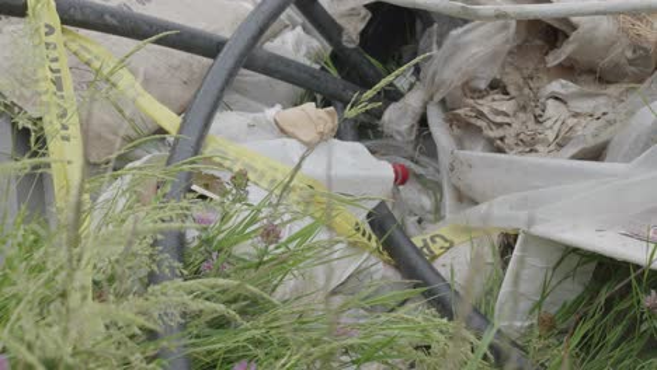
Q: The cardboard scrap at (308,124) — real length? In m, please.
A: 0.1 m
